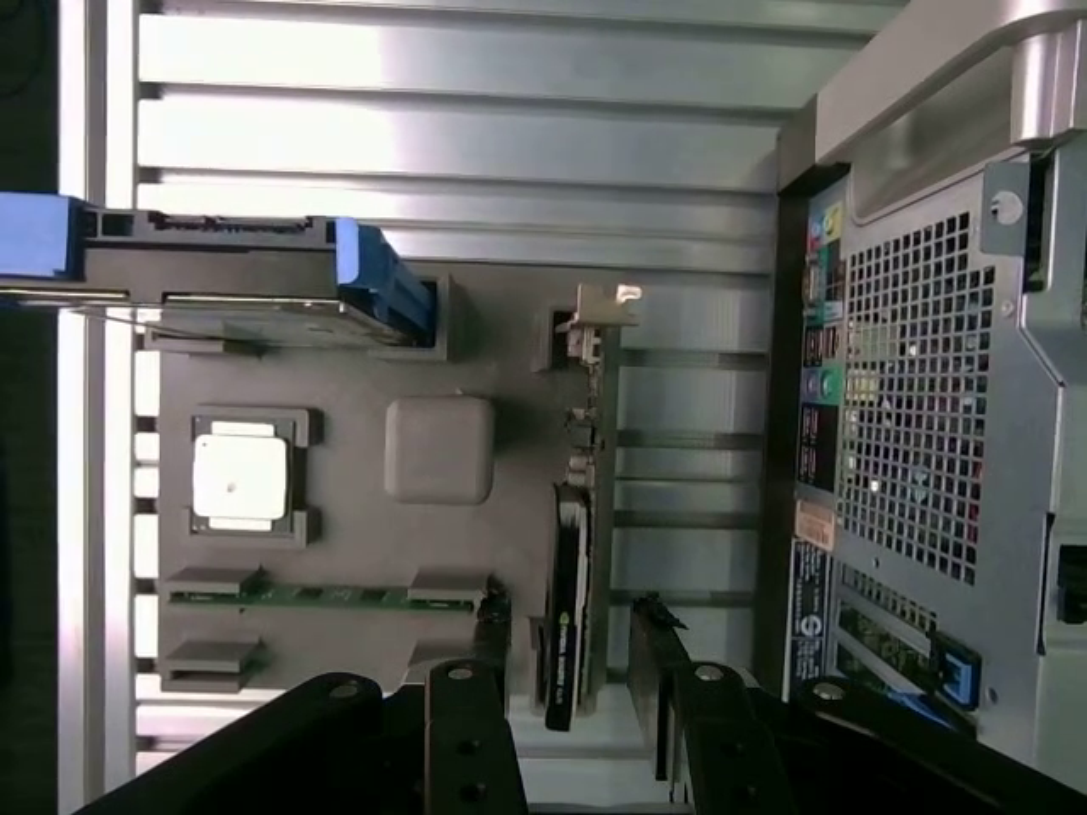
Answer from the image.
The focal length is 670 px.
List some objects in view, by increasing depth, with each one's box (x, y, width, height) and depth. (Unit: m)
silver computer case: [774, 0, 313, 790]; 0.218 m
green RAM stick: [170, 582, 306, 31]; 0.304 m

